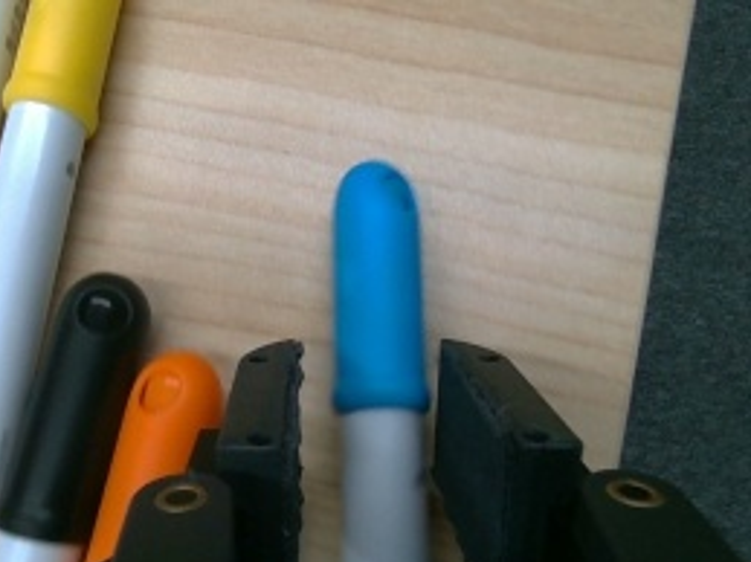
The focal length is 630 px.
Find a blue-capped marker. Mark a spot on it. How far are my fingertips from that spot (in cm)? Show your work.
Where the fingertips would meet: at (364, 384), depth ≈ 11.2 cm
Blue-capped marker: at (381, 398), depth ≈ 9.4 cm
Forward = object depth − fingertip depth = 9.4 − 11.2 = -1.8 cm
Right of the fingertips ≈ 0.1 cm
Down from the fingertips ≈ 0.1 cm
Total distance = √(forward² + right² + down²) = √((-1.8)² + 0.1² + 0.1²) = 1.8 cm
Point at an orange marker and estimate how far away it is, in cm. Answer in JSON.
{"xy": [172, 409], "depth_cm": 10.6}
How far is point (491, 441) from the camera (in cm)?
7.4
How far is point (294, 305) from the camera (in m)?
0.125
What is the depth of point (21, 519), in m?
0.104
